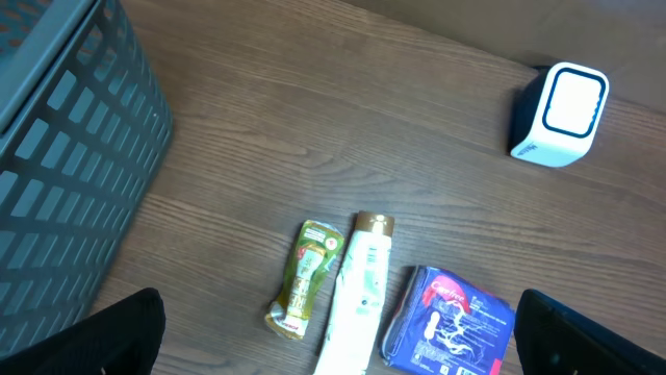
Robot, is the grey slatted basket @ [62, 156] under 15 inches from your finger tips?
Yep.
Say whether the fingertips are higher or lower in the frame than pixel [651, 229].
Lower.
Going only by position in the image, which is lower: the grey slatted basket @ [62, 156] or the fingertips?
The fingertips.
